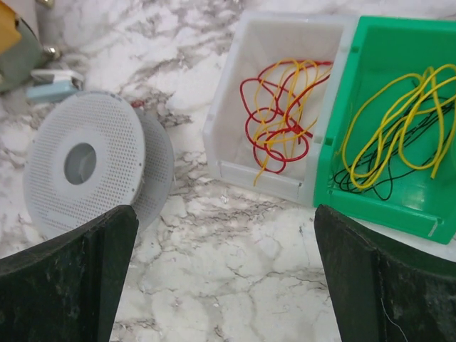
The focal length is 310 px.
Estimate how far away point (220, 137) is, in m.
0.34
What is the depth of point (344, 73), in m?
0.28
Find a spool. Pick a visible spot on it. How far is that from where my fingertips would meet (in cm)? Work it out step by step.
Where the fingertips would meet: pixel (223, 212), depth ≈ 14.9 cm
Spool: pixel (100, 164), depth ≈ 37.6 cm
Ahead = object depth − fingertip depth = 37.6 − 14.9 = 22.7 cm
Right of the fingertips ≈ -15.9 cm
Down from the fingertips ≈ -3.0 cm
Distance = √(ahead² + right² + down²) = √(22.7² + (-15.9)² + (-3.0)²) = 27.9 cm
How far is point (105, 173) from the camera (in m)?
0.37
